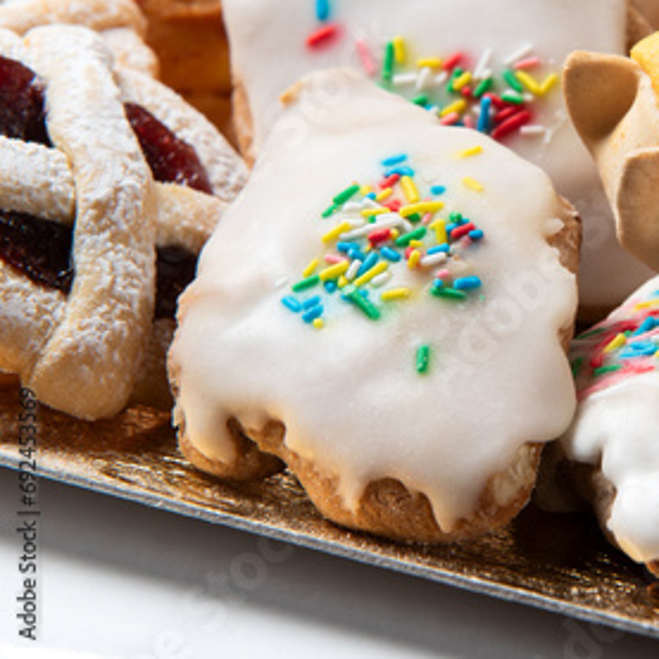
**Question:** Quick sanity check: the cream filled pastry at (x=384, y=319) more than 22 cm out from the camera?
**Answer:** yep

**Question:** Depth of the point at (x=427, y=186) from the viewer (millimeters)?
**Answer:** Estimated at 300 mm.

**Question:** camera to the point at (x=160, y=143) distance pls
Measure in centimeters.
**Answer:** Depth: 33.5 cm.

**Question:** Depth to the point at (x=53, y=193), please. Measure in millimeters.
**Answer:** It's 310 mm away.

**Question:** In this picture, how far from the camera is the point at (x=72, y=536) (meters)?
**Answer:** It's about 0.297 m away.

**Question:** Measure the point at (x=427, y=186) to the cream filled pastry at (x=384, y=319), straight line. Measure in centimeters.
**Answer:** They're about 2.7 cm apart.

